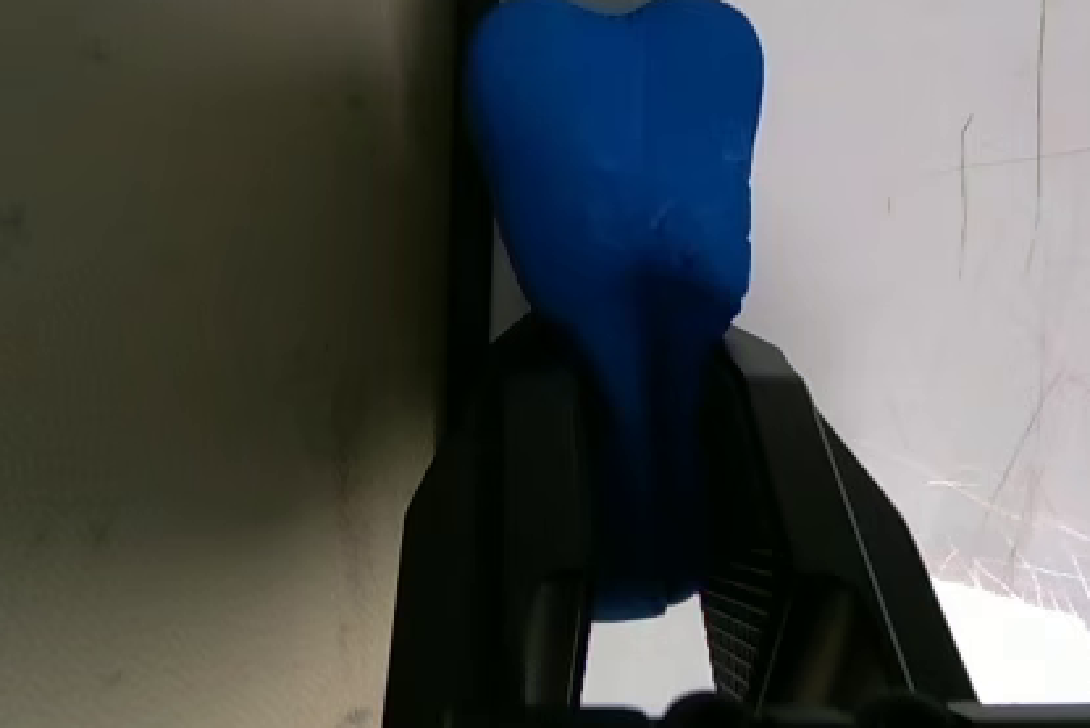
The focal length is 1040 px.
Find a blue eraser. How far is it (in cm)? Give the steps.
Position in the image: (626, 216)
Opposite edges: (615, 14), (615, 618)
Apparent size = 618 - 14 = 604 px
Real size ≈ 6.9 cm
Distance from the camera = focal length · real size / apparent size = 1040 · 6.9 / 604 = 11.9 cm
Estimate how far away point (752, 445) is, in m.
0.100
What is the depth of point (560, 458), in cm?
9.7
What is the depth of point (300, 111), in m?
0.130
